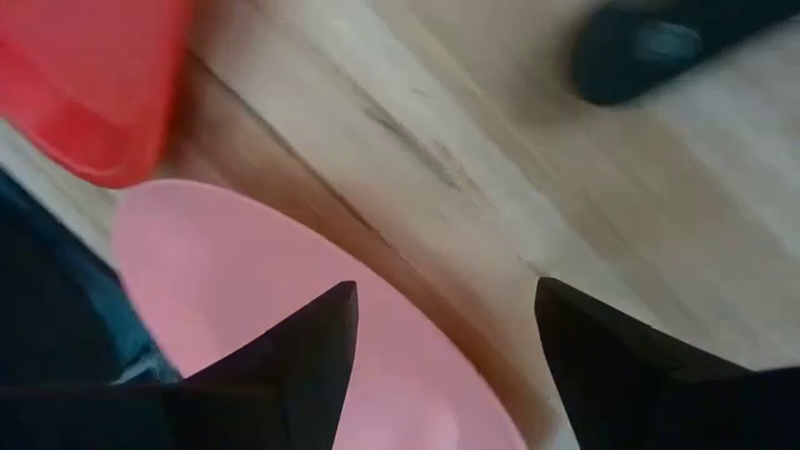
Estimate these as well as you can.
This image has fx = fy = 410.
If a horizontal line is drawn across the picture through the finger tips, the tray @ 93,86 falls above it.
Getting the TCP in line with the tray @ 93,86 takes 14.7 cm left and 5.1 cm up.
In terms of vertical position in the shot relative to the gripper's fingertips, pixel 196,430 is further down.
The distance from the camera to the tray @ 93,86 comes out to 17.4 cm.
